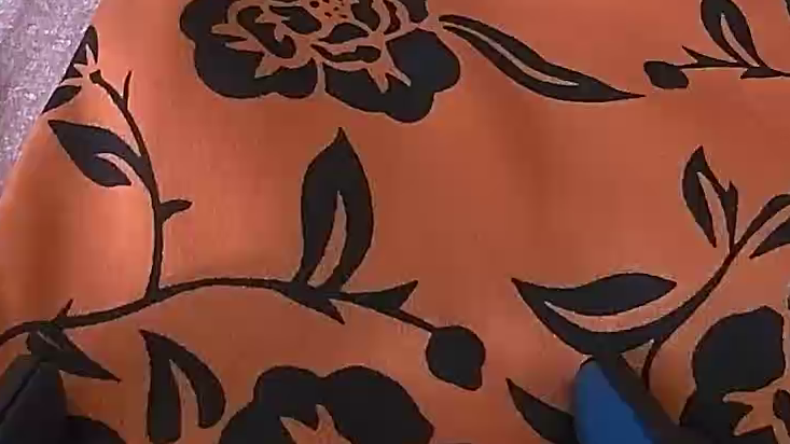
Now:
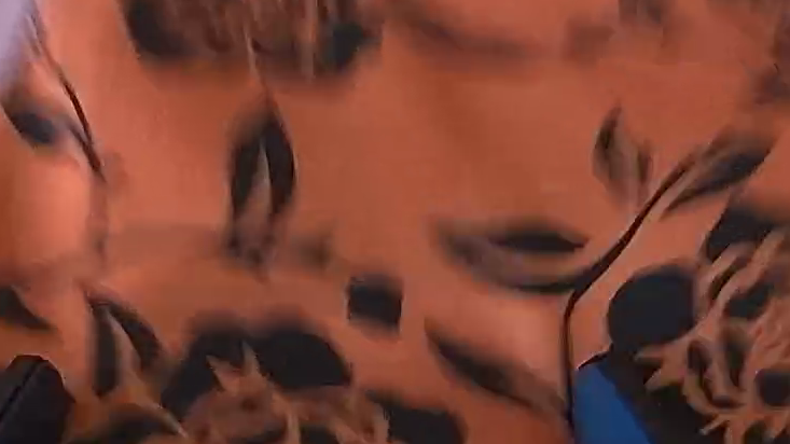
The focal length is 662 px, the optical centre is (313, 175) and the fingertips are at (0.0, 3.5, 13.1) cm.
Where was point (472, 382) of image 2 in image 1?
[555, 435]
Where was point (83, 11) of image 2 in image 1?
[138, 26]
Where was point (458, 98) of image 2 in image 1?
[537, 135]
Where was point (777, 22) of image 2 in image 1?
out of view
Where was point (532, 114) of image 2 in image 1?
[613, 154]
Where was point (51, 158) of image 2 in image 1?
[105, 185]
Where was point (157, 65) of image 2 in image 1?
[220, 87]
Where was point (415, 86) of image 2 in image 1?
[492, 122]
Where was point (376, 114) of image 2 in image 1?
[453, 150]
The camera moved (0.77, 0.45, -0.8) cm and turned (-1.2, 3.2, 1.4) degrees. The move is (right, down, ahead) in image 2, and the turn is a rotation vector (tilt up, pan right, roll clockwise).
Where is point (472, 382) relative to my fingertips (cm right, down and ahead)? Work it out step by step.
Same point in image 1: (555, 435)
Lens distortion: too large to triangulate
Depth by eye ≈ 11.2 cm
Right of the camera ≈ 2.8 cm
Down from the camera ≈ 3.7 cm
Offset = (right, down, depth) - fingertips = (2.8, 3.7, 11.2) - (0.0, 3.5, 13.1) = (2.8, 0.2, -1.9) cm
Would the fingertips close on that exact spot? maybe
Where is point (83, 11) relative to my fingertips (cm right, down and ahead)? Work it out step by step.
Same point in image 1: (138, 26)
Lens distortion: too large to triangulate
Depth by eye ≈ 15.2 cm
Right of the camera ≈ -5.7 cm
Down from the camera ≈ -4.0 cm
Offset = (right, down, depth) - fingertips = (-5.7, -4.0, 15.2) - (0.0, 3.5, 13.1) = (-5.7, -7.5, 2.1) cm
Would the fingertips close on that exact spot? no
